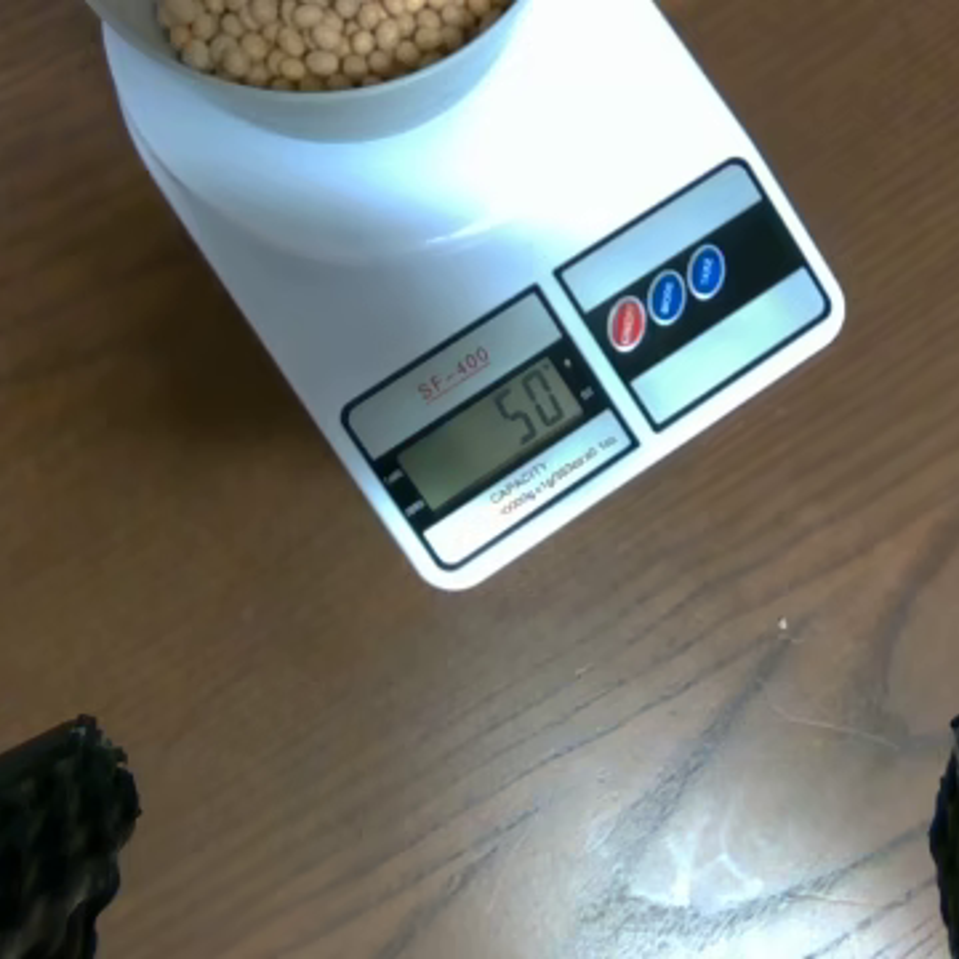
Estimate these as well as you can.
The estimate for the length of the display is 0.052 meters.
The display has a depth from the camera of 0.248 meters.
The width of the display is 0.019 meters.
